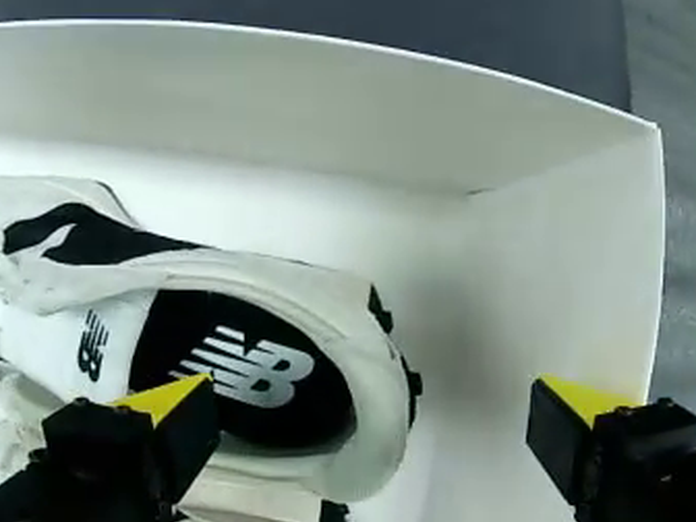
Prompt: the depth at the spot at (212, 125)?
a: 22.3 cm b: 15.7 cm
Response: b

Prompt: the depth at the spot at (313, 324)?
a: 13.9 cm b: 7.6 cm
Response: a

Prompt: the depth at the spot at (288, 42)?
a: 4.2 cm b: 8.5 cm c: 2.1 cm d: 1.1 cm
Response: b

